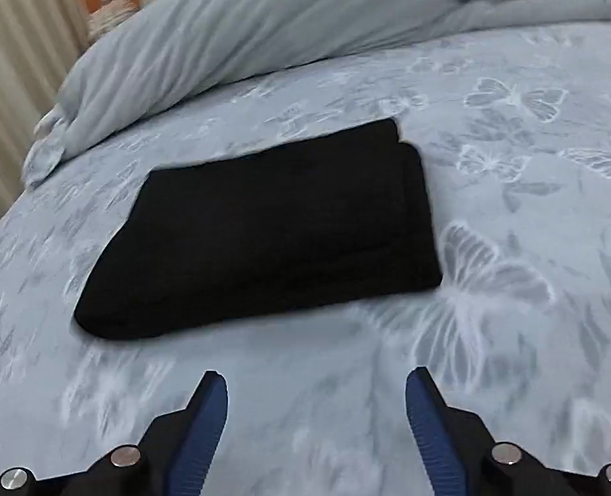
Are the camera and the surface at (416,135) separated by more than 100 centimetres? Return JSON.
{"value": false}

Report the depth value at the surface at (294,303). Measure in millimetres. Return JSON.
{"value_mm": 281}

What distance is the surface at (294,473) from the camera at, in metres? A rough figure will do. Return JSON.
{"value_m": 0.20}

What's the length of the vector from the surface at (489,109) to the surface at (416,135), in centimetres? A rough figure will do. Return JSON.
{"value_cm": 11}

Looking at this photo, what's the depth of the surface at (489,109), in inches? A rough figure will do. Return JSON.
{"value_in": 17}

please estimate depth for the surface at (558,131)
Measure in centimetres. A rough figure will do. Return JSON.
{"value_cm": 37}

